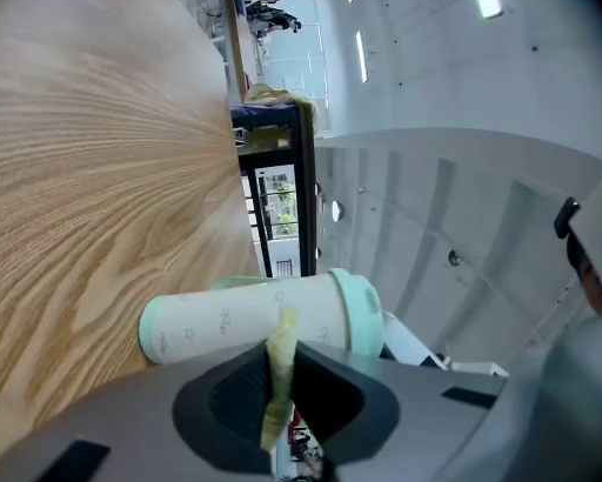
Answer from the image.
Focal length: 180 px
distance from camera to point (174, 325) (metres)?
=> 0.103 metres
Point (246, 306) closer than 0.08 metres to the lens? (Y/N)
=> N
